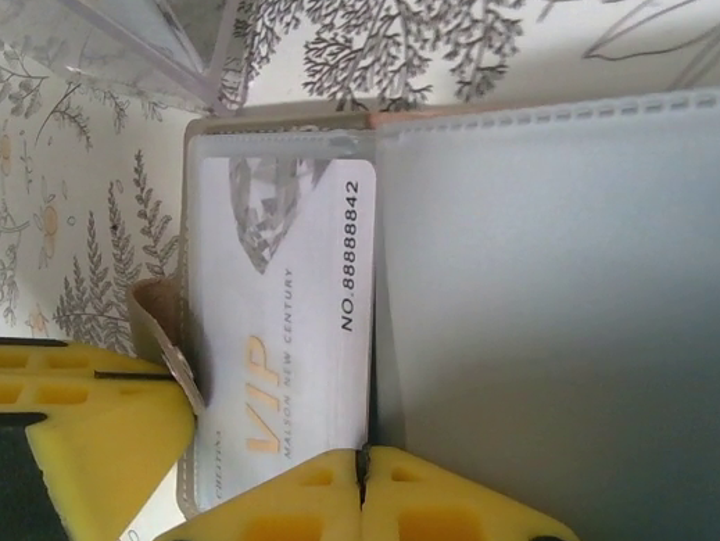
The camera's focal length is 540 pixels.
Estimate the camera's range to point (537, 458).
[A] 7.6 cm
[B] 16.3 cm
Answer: A
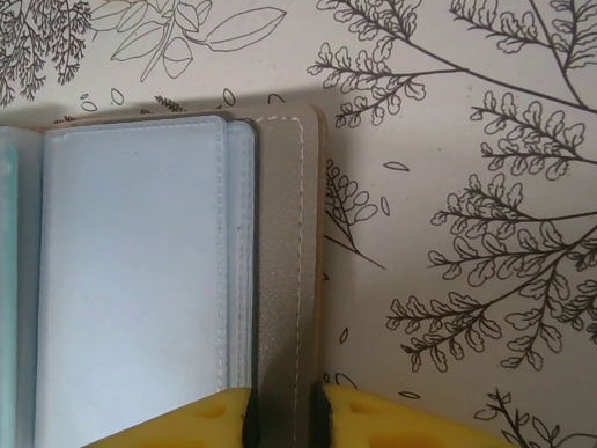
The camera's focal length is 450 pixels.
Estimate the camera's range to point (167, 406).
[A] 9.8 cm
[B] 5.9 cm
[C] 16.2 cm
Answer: A
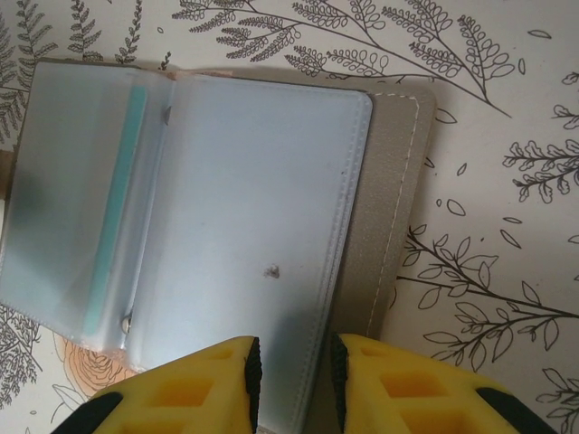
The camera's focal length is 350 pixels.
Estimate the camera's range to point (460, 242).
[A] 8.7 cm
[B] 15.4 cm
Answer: A
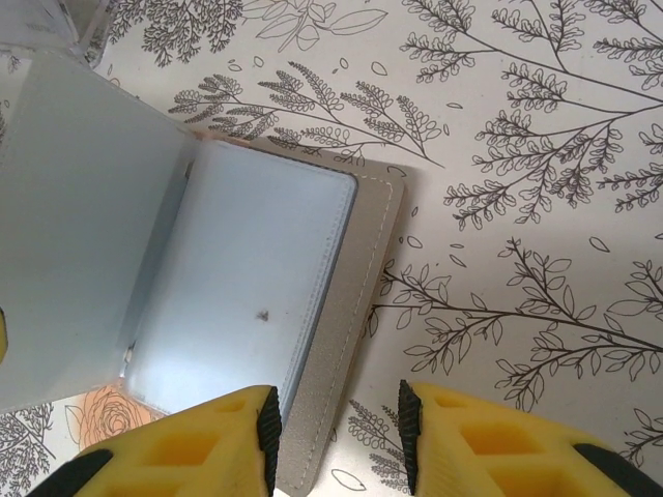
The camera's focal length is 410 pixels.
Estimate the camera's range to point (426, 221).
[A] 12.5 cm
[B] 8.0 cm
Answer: A
